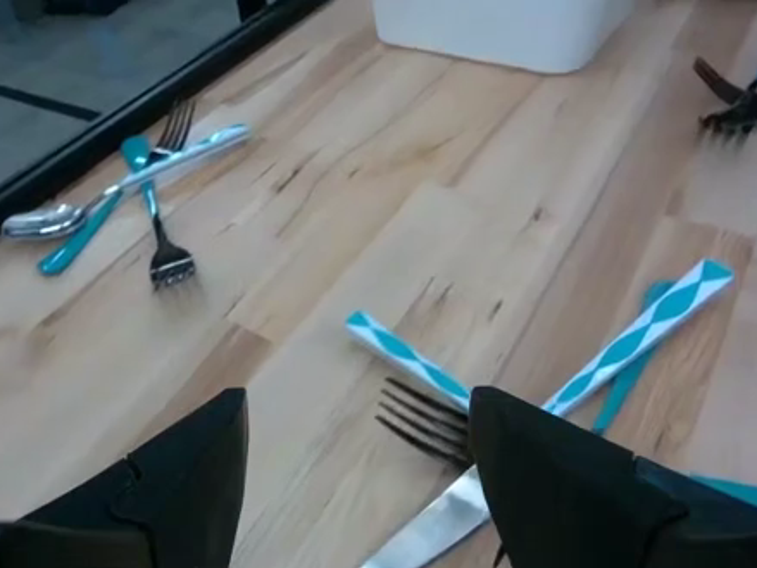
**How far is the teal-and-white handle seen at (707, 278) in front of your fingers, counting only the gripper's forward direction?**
5.8 in

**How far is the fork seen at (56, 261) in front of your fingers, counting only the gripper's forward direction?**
9.5 in

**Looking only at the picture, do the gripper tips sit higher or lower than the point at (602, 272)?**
lower

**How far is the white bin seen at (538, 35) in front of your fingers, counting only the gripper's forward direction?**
13.6 in

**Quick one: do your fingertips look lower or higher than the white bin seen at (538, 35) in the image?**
lower

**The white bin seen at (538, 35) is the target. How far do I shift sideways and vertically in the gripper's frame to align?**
right by 6.0 in, then up by 4.3 in

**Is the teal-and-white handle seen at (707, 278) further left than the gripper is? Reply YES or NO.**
NO

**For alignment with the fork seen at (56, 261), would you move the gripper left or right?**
left

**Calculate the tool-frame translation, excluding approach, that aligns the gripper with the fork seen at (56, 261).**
left by 6.6 in, then down by 1.2 in

